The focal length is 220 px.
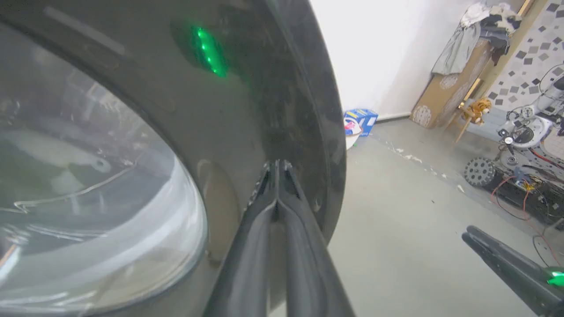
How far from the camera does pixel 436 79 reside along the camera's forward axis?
2281 millimetres

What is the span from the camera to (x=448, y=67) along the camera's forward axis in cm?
205.6

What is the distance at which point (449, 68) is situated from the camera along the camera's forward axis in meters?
2.06
